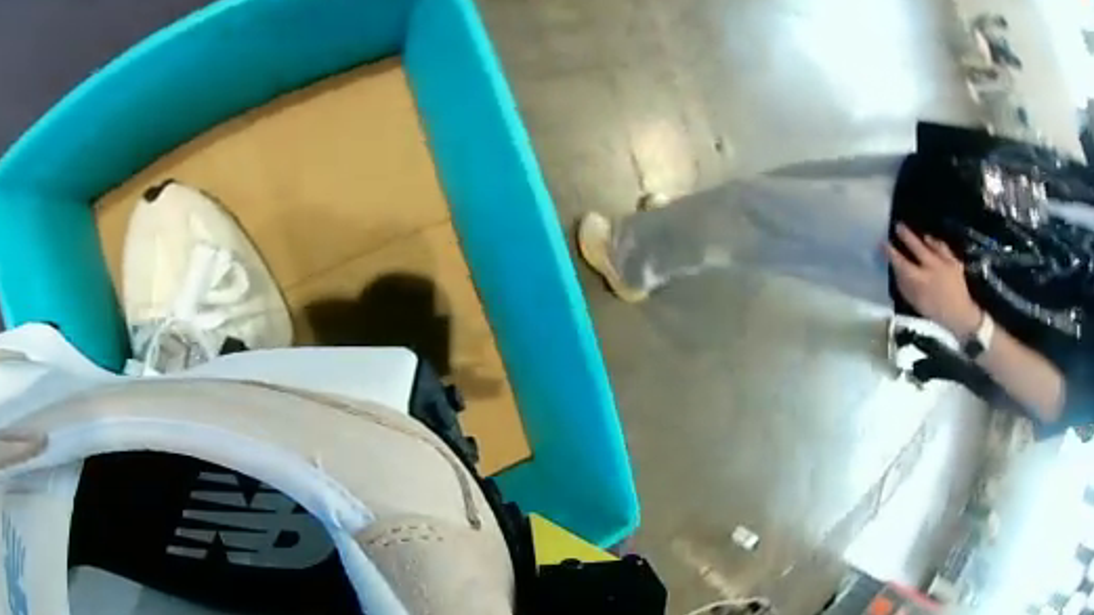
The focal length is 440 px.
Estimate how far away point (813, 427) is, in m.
1.75
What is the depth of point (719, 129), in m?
1.26
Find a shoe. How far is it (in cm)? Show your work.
Location: (597, 227)
Opposite edges: (584, 217), (629, 300)
Size in the image = √((629 − 584)² + (300 − 217)²) = 94 px
Real size ≈ 27.2 cm
Depth = focal length × real size / size in the image = 440 × 27.2 / 94 = 127.3 cm
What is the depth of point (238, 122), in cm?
25.5
